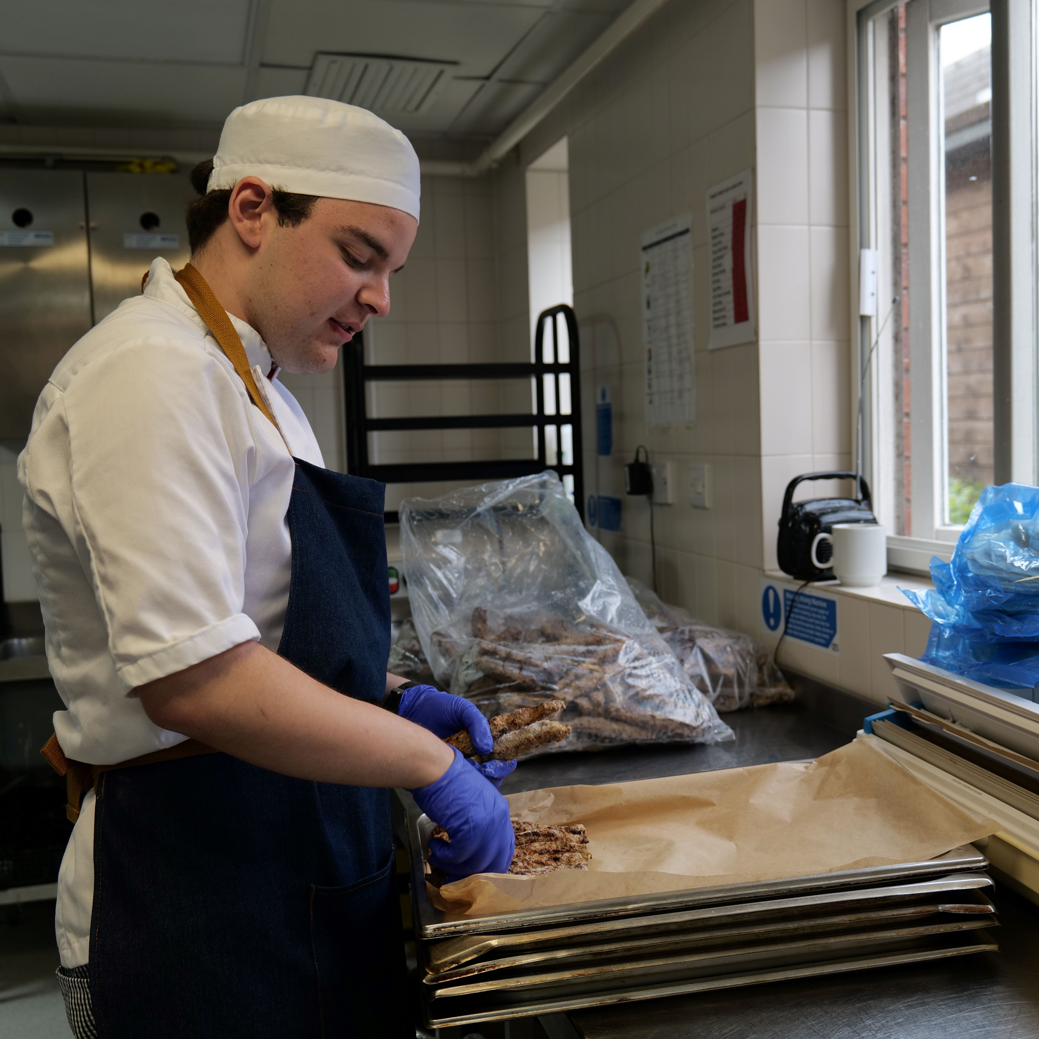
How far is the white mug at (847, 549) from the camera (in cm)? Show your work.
Opposite edges: (810, 555), (886, 555)
Physical size ~ 13.4 cm
Apparent size = 886 - 810 = 76 px
Focal length ~ 1070 px
Distance from the camera = focal length * physical size / apparent size = 1070 * 13.4 / 76 = 188.7 cm
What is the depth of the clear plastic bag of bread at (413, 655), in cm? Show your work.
Opposite edges: (403, 618), (428, 684)
Physical size ~ 13.9 cm
Apparent size = sqrt((428 - 403)**2 + (684 - 618)**2) = 71 px
Distance from the camera = focal length * physical size / apparent size = 1070 * 13.9 / 71 = 209.5 cm
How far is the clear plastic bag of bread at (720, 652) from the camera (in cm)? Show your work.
Opposite edges: (631, 576), (745, 706)
Physical size ~ 32.7 cm
Apparent size = sqrt((745 - 631)**2 + (706 - 576)**2) = 173 px
Distance from the camera = focal length * physical size / apparent size = 1070 * 32.7 / 173 = 202.2 cm
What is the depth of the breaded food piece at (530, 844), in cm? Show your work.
Opposite edges: (432, 839), (587, 839)
Physical size ~ 17.8 cm
Apparent size = 587 - 432 = 155 px
Distance from the camera = focal length * physical size / apparent size = 1070 * 17.8 / 155 = 122.9 cm
